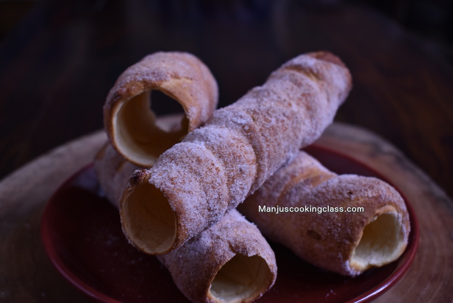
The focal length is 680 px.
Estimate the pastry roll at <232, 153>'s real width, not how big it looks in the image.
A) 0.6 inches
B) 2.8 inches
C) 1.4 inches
C
